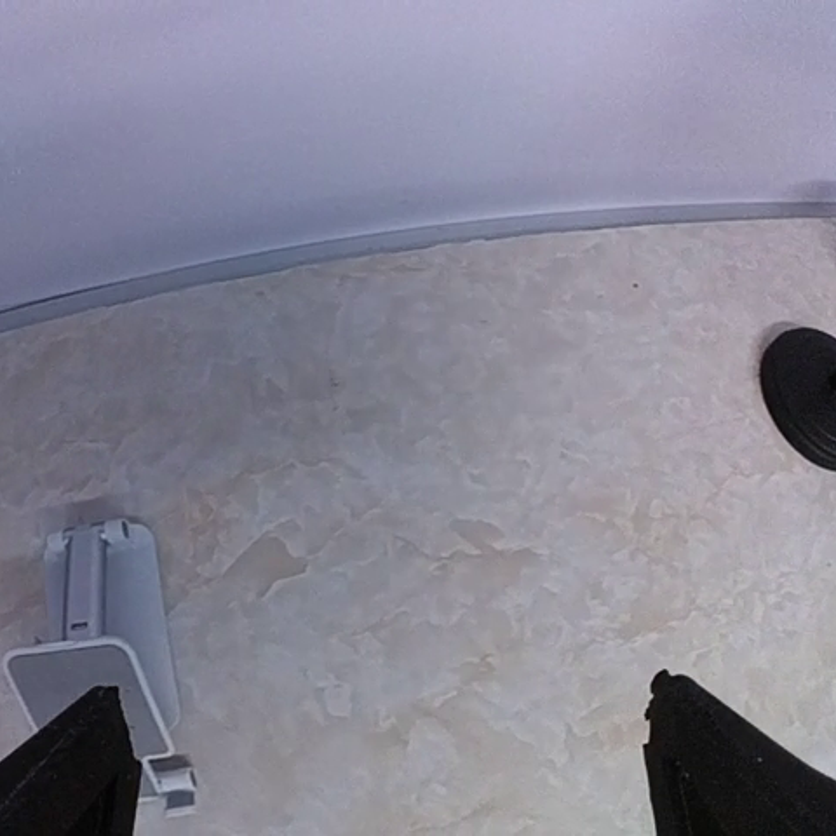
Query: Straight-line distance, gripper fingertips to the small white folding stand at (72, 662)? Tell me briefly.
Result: Measured from the fingertips, the small white folding stand at (72, 662) is 19.1 centimetres away.
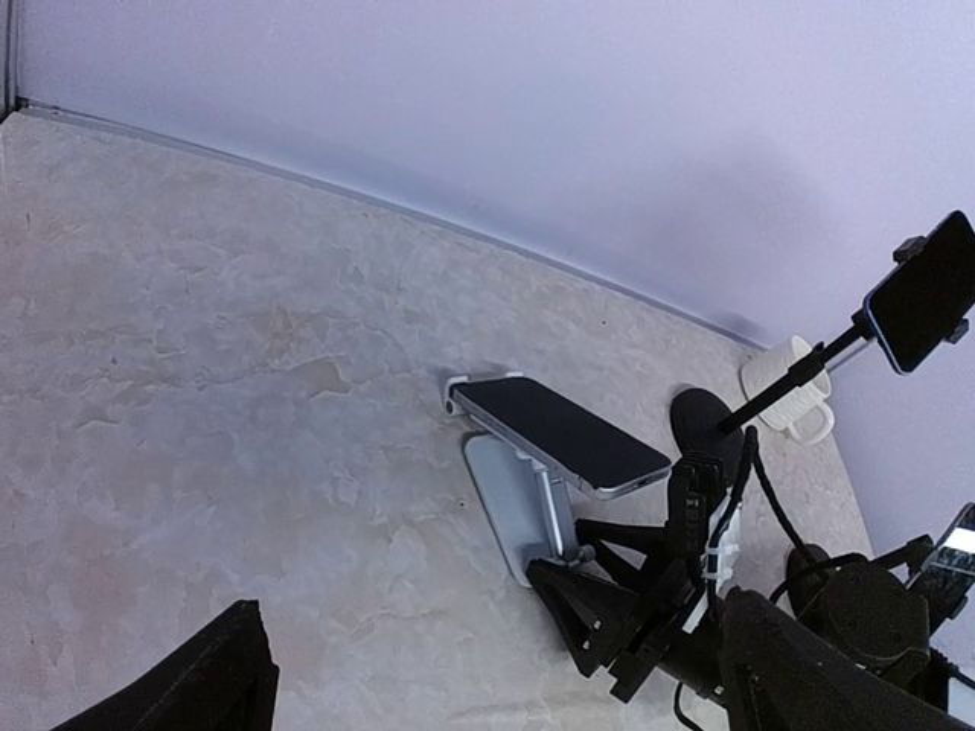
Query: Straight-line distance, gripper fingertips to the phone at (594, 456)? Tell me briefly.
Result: Measured from the fingertips, the phone at (594, 456) is 25.5 centimetres away.
